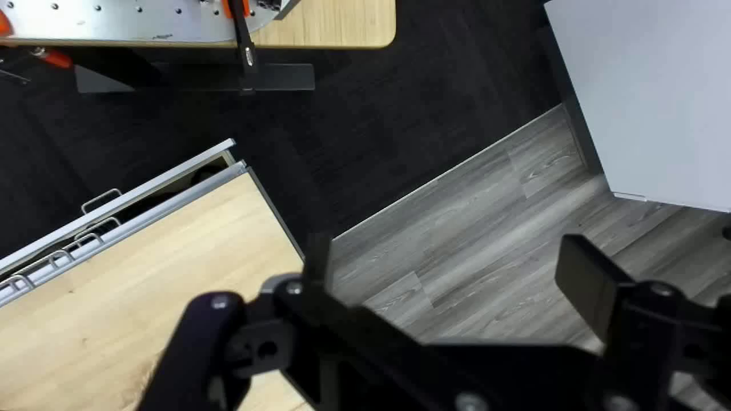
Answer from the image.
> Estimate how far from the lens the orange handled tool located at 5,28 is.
roughly 45.5 centimetres
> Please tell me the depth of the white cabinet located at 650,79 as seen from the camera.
roughly 128.2 centimetres
